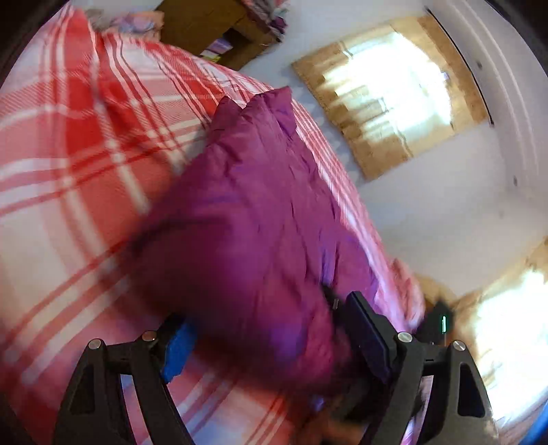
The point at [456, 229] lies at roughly 6 feet from the camera.
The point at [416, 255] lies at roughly 7 feet from the camera.
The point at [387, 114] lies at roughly 5 feet from the camera.
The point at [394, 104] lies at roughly 5 feet from the camera.
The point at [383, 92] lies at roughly 5 feet from the camera.
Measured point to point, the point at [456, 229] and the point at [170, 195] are 9 feet apart.
